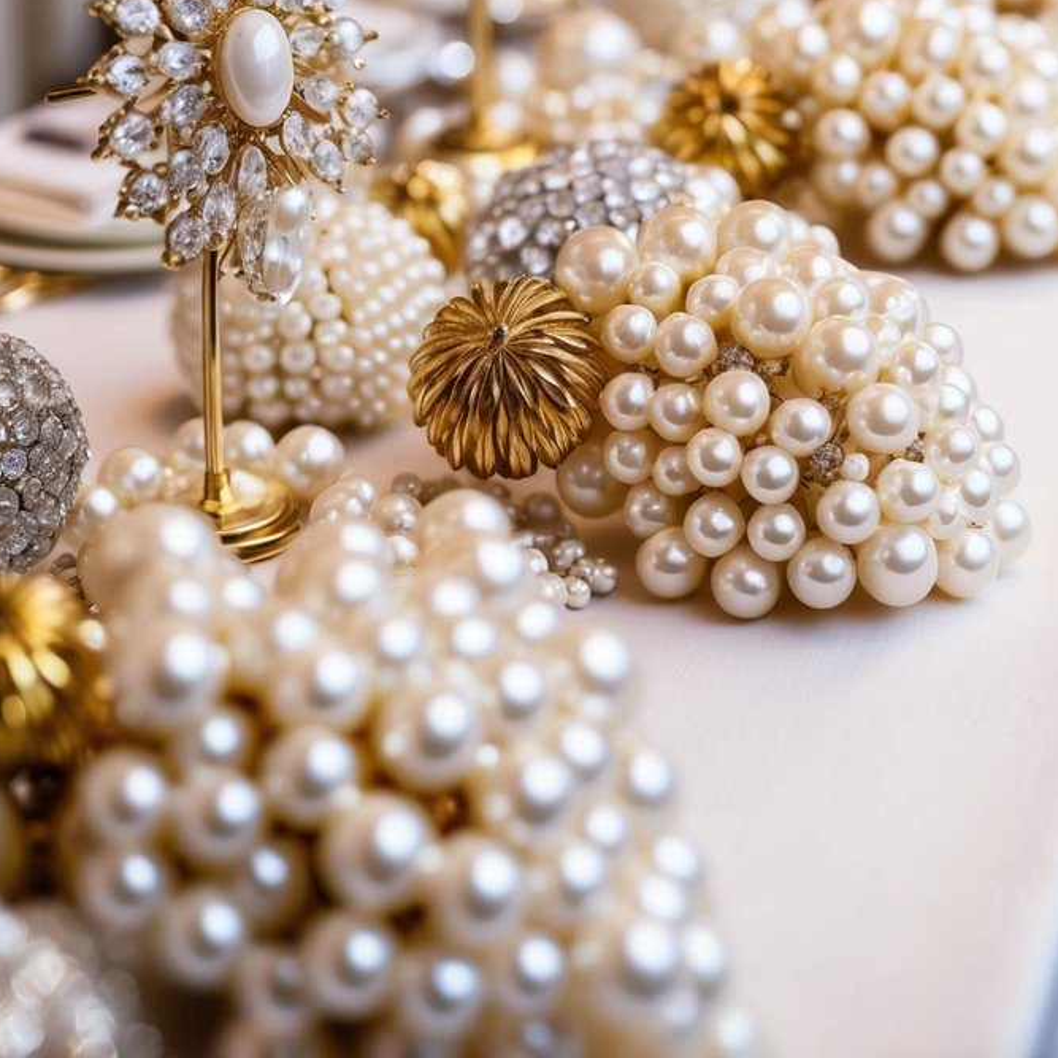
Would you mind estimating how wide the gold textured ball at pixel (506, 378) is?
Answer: 5.8 cm
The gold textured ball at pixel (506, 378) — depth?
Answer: 110.5 cm
